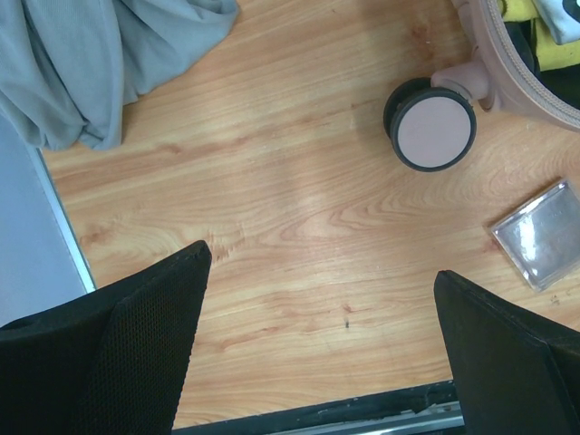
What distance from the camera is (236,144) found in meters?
0.319

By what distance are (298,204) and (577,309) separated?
249 millimetres

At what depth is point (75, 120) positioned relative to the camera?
0.303 meters

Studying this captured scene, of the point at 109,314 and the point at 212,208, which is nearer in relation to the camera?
the point at 109,314

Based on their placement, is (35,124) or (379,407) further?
(379,407)

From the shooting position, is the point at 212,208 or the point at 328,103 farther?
the point at 212,208

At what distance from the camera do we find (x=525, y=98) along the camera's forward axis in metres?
0.184

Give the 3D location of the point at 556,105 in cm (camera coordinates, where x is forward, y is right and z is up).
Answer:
(17.1, 12.4, 5.2)

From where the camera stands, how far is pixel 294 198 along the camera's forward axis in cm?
32.1

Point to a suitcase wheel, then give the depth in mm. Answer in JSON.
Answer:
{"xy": [430, 124], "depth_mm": 241}

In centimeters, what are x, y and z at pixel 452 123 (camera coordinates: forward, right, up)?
(23.9, 10.3, 5.9)

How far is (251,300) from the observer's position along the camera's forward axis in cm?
34.8

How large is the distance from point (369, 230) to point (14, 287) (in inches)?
12.00

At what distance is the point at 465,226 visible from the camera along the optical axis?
30.4 centimetres

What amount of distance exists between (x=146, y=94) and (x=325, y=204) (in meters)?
0.167

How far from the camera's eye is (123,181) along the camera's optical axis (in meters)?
0.341

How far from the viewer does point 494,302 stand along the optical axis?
101 mm

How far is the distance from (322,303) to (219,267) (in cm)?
9.4
